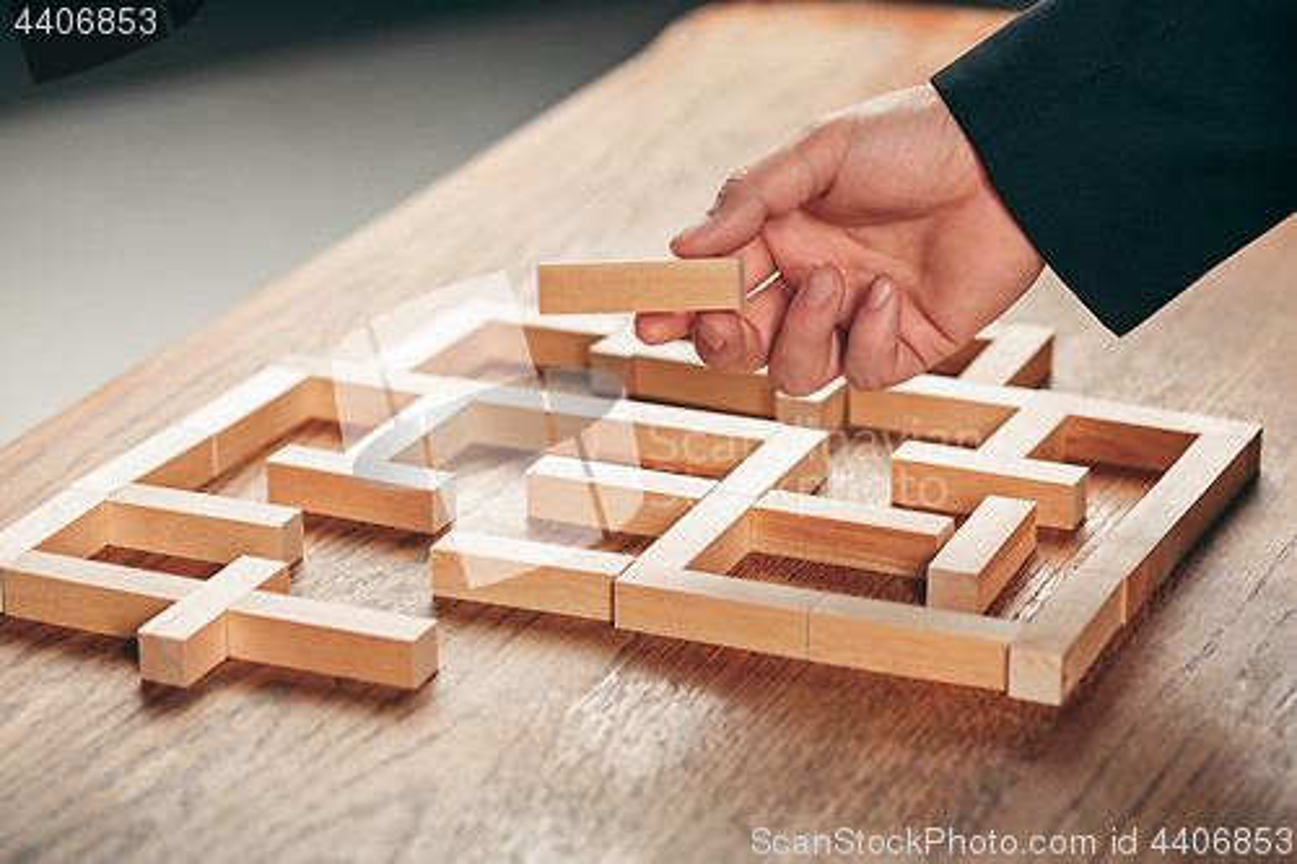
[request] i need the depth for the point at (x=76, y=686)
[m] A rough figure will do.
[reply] The depth of the point at (x=76, y=686) is 0.69m.
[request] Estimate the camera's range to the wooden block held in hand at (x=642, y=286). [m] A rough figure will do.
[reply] The z-distance from the camera to the wooden block held in hand at (x=642, y=286) is 0.75m.
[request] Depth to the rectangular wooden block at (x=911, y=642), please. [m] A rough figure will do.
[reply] Relative to the camera, the rectangular wooden block at (x=911, y=642) sits at a depth of 0.68m.
